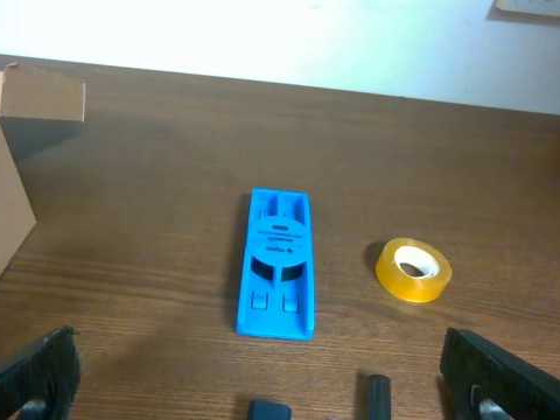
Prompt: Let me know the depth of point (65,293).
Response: Approx. 262mm

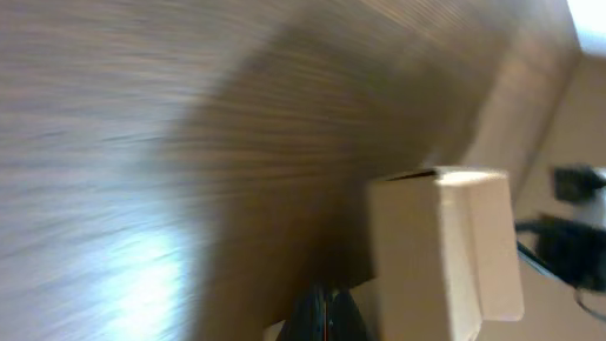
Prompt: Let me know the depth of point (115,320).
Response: Approx. 163mm

